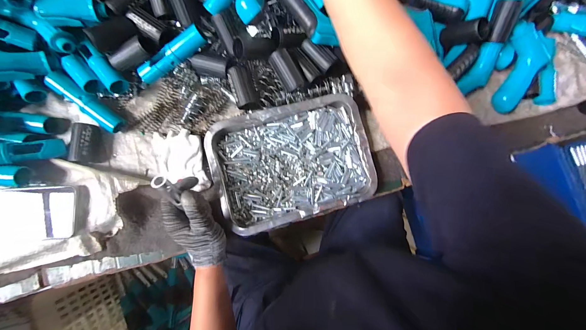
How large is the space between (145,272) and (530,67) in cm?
136.4

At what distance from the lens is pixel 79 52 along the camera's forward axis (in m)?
0.405

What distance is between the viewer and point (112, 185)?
39.9 centimetres

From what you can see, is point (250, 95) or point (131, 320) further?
point (131, 320)

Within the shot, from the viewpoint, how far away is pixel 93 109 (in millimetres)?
417

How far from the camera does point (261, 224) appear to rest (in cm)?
41.4

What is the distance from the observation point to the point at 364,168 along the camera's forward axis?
0.428m

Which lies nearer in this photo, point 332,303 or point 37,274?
point 332,303

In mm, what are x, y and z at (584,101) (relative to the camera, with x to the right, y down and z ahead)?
(568, -123, 489)

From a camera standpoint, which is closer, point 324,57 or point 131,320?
point 324,57

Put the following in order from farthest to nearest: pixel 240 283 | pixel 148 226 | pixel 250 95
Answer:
pixel 240 283
pixel 148 226
pixel 250 95

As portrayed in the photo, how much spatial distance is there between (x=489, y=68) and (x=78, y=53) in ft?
2.282

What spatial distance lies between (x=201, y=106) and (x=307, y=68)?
0.191 metres

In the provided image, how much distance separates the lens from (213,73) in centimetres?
42.9

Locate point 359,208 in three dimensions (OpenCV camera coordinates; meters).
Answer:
(0.150, 0.098, 0.567)

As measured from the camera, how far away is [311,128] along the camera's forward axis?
0.429 meters

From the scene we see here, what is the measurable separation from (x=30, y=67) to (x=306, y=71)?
16.87 inches

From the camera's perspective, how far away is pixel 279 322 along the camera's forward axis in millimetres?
322

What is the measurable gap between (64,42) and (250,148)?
32.4 centimetres

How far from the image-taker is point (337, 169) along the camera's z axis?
43.0 cm

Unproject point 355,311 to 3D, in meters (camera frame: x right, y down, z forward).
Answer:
(0.068, 0.159, 0.273)

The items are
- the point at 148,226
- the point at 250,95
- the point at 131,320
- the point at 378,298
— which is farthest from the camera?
the point at 131,320

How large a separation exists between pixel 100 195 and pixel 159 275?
83.2 cm
